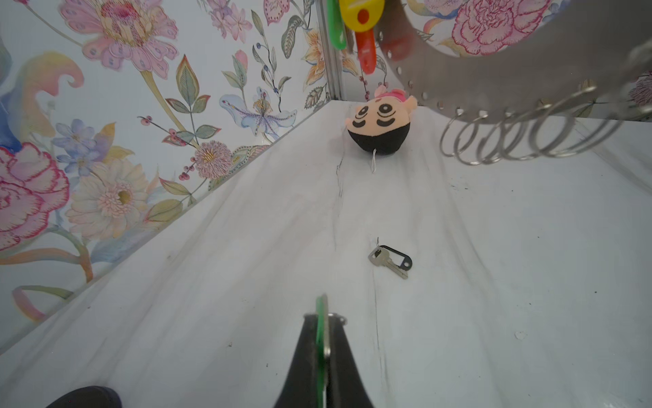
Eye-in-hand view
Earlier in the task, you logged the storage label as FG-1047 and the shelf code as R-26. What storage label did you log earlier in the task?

The storage label I logged was FG-1047.

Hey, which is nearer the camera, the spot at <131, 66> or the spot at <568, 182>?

the spot at <568, 182>

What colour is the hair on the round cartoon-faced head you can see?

The hair on the cartoon-faced head is pink.

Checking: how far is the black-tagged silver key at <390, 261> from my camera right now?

29.4 centimetres

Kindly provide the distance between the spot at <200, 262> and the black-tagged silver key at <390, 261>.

28.7 centimetres

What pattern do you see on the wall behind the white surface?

The wall has a colourful pattern of flowers and leaves.

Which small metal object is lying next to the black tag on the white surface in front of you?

Key

